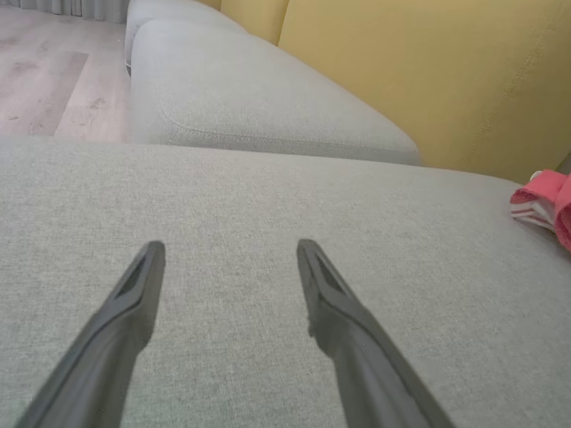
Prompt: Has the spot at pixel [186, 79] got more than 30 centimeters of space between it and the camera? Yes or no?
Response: yes

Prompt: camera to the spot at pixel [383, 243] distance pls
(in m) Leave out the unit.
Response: 0.284

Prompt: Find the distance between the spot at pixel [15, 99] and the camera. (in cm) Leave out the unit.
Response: 113.8

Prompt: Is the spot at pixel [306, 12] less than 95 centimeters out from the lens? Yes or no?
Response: no

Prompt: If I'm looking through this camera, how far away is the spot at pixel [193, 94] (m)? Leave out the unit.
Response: 0.582

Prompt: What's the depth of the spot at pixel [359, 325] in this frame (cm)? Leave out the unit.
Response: 7.6

